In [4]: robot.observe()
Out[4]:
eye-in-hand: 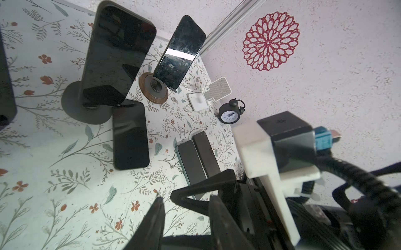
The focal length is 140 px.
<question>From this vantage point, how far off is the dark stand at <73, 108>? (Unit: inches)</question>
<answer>Close to 9.8 in.</answer>
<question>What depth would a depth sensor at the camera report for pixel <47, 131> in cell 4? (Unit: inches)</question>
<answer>It's 8.5 in away.</answer>
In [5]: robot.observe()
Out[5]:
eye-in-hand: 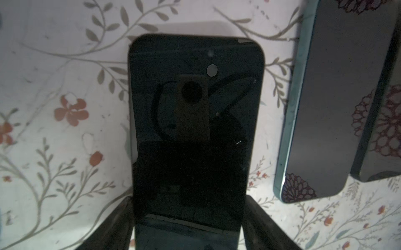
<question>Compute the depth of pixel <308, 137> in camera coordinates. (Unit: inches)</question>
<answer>It's 4.3 in away.</answer>
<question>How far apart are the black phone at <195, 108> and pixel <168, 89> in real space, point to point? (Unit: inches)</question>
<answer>Roughly 0.7 in.</answer>
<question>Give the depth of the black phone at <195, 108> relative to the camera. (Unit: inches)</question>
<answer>About 3.2 in from the camera.</answer>
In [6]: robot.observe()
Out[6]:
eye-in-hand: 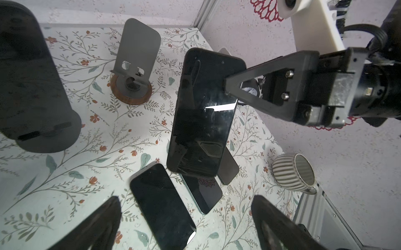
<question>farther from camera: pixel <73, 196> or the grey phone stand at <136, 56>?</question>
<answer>The grey phone stand at <136, 56>, I'd say.</answer>
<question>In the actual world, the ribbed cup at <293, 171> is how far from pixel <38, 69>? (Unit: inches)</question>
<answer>Straight line: 21.0 in.</answer>
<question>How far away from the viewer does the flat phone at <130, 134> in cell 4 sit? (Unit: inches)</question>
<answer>I'd estimate 12.0 in.</answer>
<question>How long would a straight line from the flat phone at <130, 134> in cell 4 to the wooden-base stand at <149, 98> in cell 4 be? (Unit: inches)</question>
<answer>They're about 4.5 in apart.</answer>
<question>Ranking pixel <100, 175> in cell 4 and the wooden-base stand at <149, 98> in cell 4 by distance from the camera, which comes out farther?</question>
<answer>Farther: the wooden-base stand at <149, 98> in cell 4</answer>
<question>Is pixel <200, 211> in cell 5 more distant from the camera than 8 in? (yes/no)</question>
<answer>No.</answer>
